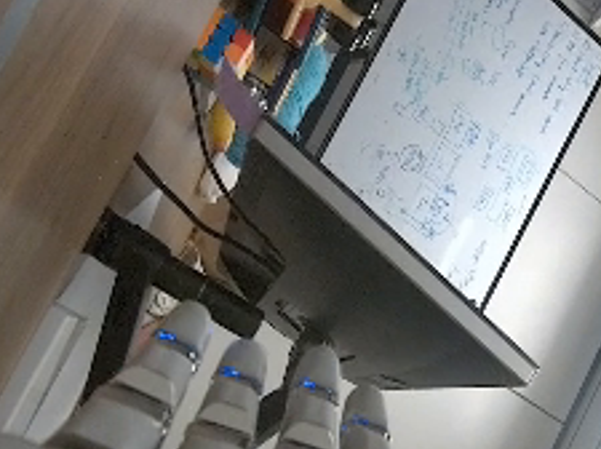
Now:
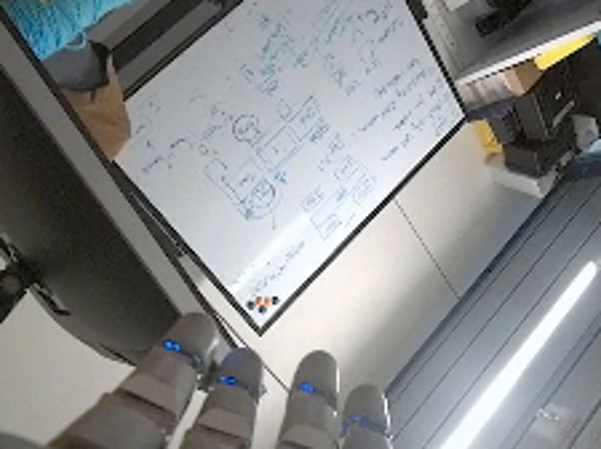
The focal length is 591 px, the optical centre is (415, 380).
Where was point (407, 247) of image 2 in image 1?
[583, 208]
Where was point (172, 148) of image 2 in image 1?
hidden
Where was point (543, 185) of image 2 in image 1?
out of view
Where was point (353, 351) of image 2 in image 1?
[555, 327]
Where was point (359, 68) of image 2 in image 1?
[495, 57]
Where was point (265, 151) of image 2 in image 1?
[431, 171]
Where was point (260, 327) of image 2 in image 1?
hidden
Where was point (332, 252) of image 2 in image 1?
[513, 240]
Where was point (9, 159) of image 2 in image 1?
[303, 246]
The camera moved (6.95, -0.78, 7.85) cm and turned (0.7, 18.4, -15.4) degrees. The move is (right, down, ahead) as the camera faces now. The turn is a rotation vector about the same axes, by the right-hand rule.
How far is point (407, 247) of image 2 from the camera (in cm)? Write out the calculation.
Same point in image 1: (583, 208)
Lens distortion: small, but non-square pixels can throw off triangulation
Depth ~ 251.6 cm
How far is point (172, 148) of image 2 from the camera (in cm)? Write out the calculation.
Same point in image 1: hidden, so can't triangulate
Depth ~ 180.8 cm
